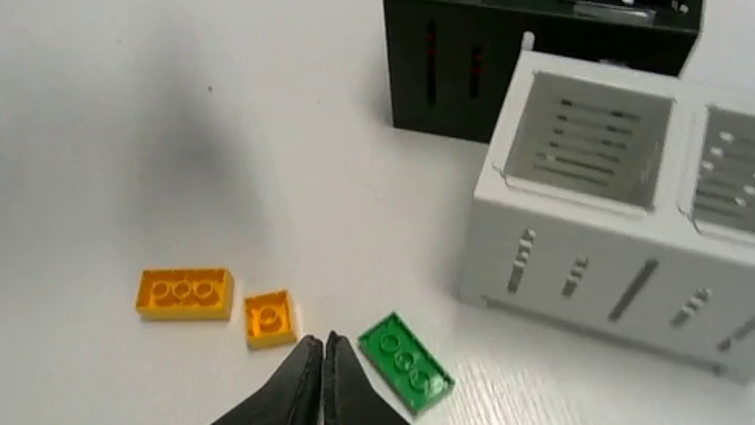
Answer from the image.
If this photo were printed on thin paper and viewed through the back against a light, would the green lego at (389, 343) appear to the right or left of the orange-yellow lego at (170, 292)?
Left

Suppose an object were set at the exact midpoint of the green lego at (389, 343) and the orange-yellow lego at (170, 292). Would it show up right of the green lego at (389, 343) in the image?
No

